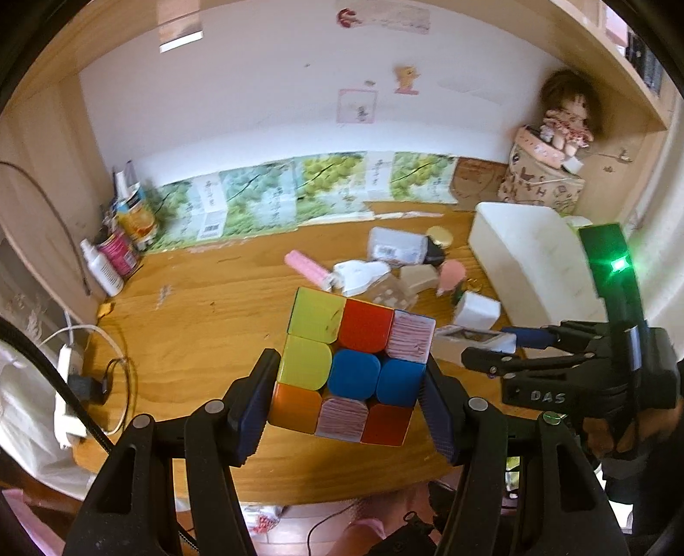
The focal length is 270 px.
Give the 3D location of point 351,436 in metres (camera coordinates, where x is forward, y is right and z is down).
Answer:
(0.088, 0.004, 0.060)

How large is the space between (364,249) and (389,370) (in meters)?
0.373

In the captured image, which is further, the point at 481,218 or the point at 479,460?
the point at 481,218

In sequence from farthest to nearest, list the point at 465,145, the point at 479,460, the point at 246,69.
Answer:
the point at 465,145
the point at 246,69
the point at 479,460

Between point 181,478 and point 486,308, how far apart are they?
456mm

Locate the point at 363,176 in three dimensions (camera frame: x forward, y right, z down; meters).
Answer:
(0.538, 0.046, -0.217)

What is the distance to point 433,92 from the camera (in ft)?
1.316

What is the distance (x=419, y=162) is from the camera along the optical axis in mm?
523

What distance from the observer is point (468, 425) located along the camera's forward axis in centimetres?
6.4

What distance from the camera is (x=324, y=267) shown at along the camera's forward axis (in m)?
0.429

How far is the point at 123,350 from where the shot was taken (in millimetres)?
315

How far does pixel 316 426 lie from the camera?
87mm

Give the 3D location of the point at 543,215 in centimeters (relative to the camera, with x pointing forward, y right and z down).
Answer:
(45.1, 44.4, -14.2)

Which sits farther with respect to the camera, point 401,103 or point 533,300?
point 401,103

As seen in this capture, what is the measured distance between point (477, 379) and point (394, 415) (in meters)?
0.284

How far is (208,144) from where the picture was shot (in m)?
0.415

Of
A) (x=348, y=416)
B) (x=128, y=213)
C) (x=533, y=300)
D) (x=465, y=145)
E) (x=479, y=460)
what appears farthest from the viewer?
(x=465, y=145)

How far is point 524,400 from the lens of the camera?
0.117 meters

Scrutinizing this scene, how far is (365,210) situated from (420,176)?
0.528ft

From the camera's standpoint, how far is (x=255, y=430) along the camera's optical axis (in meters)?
0.072

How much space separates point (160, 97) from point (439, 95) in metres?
0.527

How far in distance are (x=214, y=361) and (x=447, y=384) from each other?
0.326 meters

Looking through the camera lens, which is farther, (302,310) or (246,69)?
(246,69)
